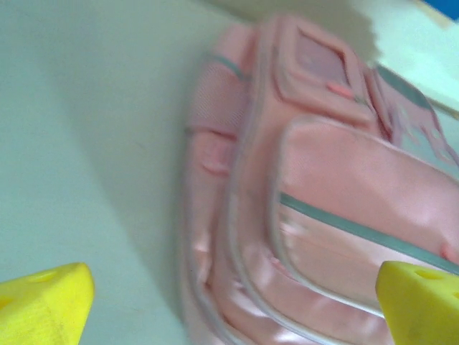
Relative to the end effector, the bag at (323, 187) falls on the right.
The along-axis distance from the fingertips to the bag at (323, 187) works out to 0.14 meters.
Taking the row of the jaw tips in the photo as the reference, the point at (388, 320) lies below it.
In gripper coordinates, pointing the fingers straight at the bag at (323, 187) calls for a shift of 0.07 meters to the right and 0.04 meters down.
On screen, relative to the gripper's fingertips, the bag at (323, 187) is higher.
